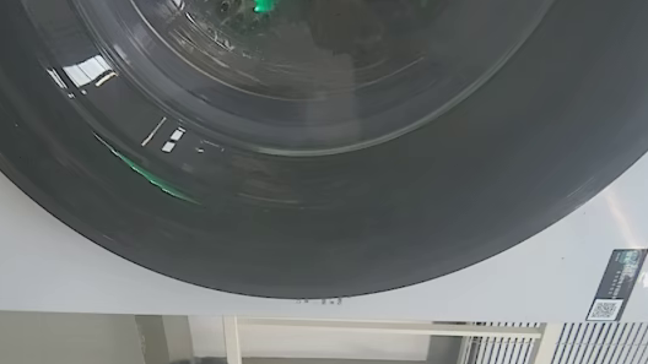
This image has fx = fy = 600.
20 cm: is the spot at pixel (280, 189) farther than that from the camera? Reply YES or NO.
Answer:
YES
20 cm: is the spot at pixel (378, 233) farther than that from the camera? Reply YES or NO.
Answer:
YES
60 cm: is the spot at pixel (408, 125) farther than that from the camera? Reply YES or NO.
Answer:
NO
63 cm: is the spot at pixel (327, 216) farther than that from the camera? Reply YES or NO.
Answer:
NO
16 cm: is the spot at pixel (470, 238) farther than that from the camera? Reply YES or NO.
Answer:
YES
90 cm: is the spot at pixel (47, 250) farther than that from the camera? Reply YES or NO.
Answer:
NO
please estimate depth for the spot at pixel (635, 262)
I need it in cm.
Answer:
44.4 cm
